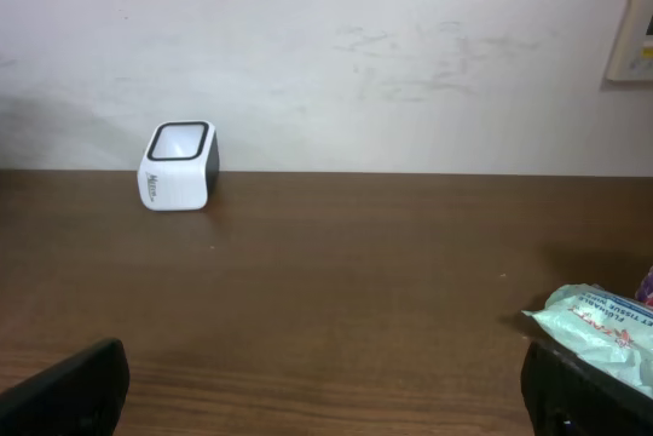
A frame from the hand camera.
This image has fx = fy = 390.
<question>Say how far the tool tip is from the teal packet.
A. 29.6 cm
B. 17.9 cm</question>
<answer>A</answer>
